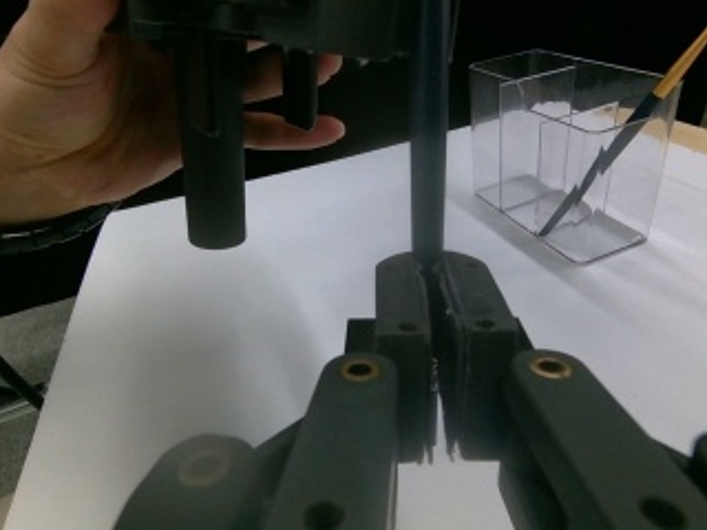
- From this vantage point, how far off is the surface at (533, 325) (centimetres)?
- About 25 cm
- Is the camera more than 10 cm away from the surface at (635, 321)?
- Yes
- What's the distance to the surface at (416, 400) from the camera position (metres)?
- About 0.07 m
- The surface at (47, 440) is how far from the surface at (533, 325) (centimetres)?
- About 25 cm
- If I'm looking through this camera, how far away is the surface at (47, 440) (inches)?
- About 10 in
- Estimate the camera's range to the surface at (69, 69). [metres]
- About 0.16 m
